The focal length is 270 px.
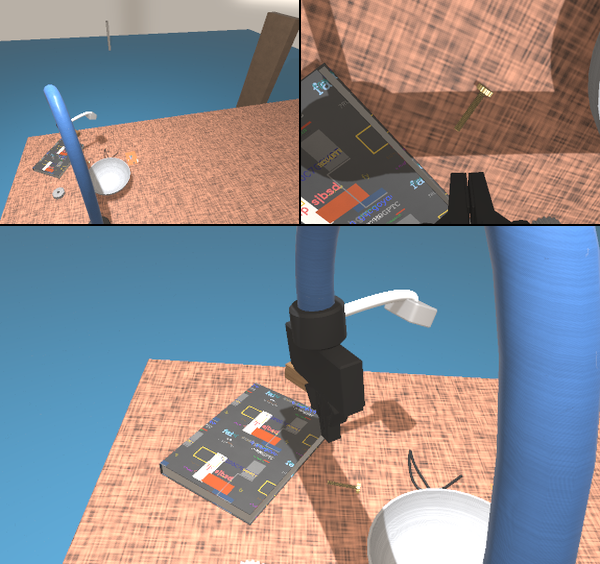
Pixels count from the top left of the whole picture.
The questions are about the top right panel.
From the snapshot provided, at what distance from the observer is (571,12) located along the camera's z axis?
8.67 inches

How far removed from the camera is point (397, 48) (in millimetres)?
205

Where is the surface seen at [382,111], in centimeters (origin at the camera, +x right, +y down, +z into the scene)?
(-5.5, -0.1, 22.2)

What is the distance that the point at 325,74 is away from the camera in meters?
0.19

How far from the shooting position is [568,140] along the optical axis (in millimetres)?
271

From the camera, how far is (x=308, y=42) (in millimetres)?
192

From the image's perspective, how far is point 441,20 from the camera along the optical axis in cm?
20.3

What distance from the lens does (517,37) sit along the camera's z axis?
0.720 feet

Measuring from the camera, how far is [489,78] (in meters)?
0.23

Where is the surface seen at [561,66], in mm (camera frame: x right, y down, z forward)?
(97, -40, 237)

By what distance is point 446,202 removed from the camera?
255 mm
